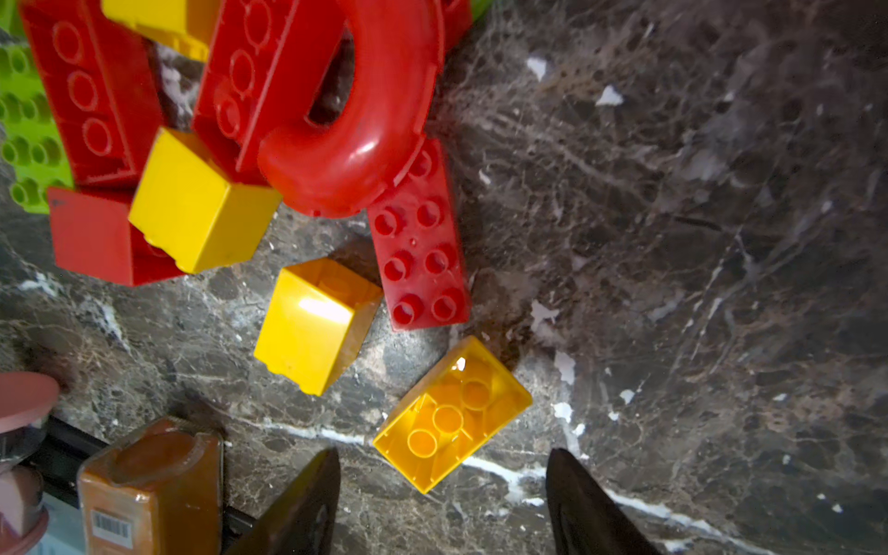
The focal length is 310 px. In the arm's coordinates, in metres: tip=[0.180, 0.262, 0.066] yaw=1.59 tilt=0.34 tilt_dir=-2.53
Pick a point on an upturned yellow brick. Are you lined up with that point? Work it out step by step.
Upturned yellow brick: at (451, 415)
Where the gripper would land: (452, 405)
Offset right in the picture ≈ 0.000 m
Offset up in the picture ≈ -0.005 m
Picture right, in the arm's axes = (cos(yaw), sin(yaw)) = (cos(1.59), sin(1.59)) = (-0.019, 1.000)
Picture up, in the arm's axes = (-sin(yaw), cos(yaw)) = (-1.000, -0.019)
Move = offset right × picture right + offset up × picture up = 0.000 × (-0.019, 1.000) + (-0.005) × (-1.000, -0.019) = (0.005, 0.000) m
Target = tip + move = (0.180, 0.262) + (0.005, 0.000) = (0.185, 0.262) m
Length of the move = √(0.005² + 0.000²) = 0.005 m
Lined up (within 0.02 m)? 0.005 < 0.02, so yes
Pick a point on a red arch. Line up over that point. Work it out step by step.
Red arch: at (355, 120)
Where the gripper would land: (452, 405)
Offset right in the picture ≈ -0.030 m
Offset up in the picture ≈ 0.097 m
Picture right, in the arm's axes = (cos(yaw), sin(yaw)) = (cos(1.59), sin(1.59)) = (-0.019, 1.000)
Picture up, in the arm's axes = (-sin(yaw), cos(yaw)) = (-1.000, -0.019)
Move = offset right × picture right + offset up × picture up = -0.030 × (-0.019, 1.000) + 0.097 × (-1.000, -0.019) = (-0.096, -0.032) m
Target = tip + move = (0.180, 0.262) + (-0.096, -0.032) = (0.084, 0.230) m
Length of the move = √((-0.096)² + (-0.032)²) = 0.101 m
Lined up before the move (within 0.02 m)? 0.101 ≥ 0.02, so no
